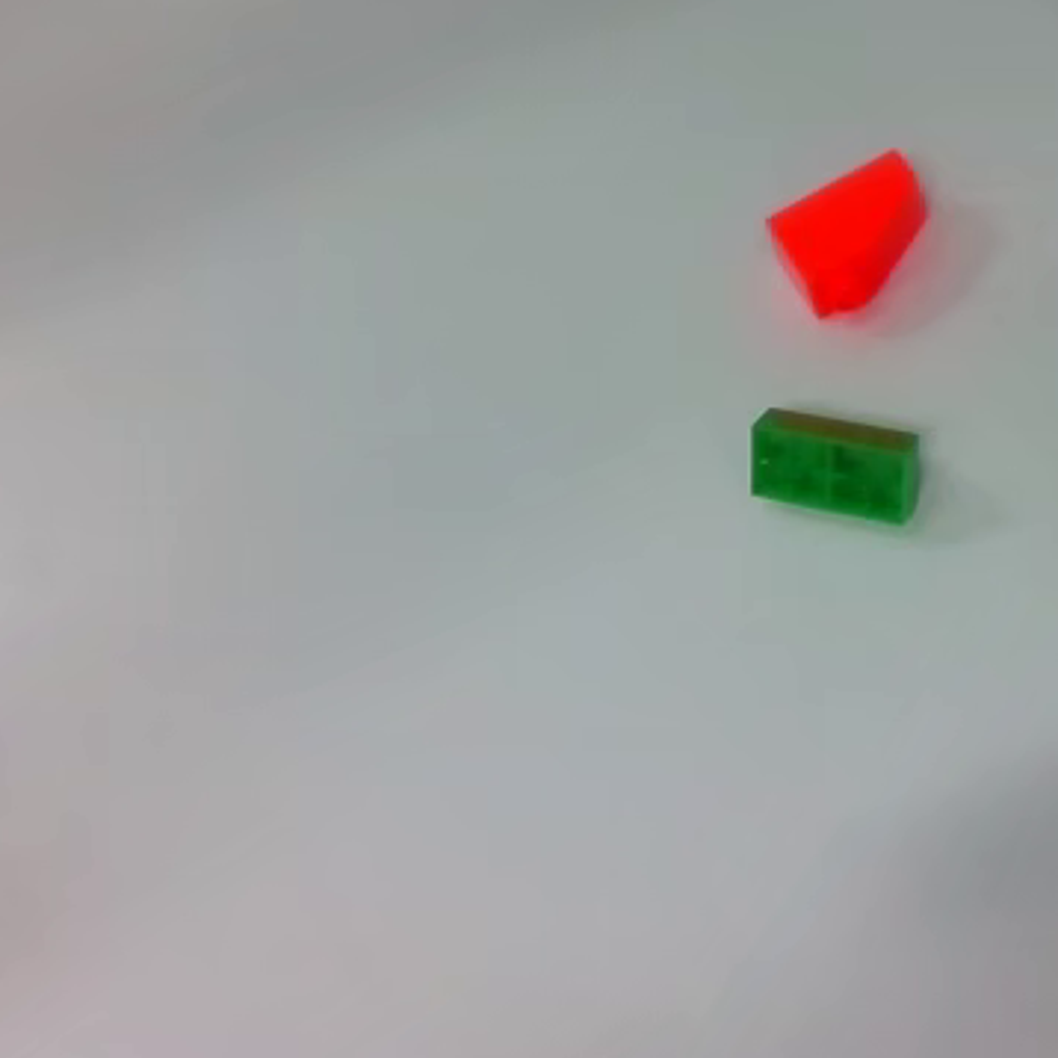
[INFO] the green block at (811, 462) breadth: 1.7 centimetres
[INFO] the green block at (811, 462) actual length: 3.3 centimetres
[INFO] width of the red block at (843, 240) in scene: 3.2 centimetres
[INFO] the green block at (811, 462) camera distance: 34.5 centimetres
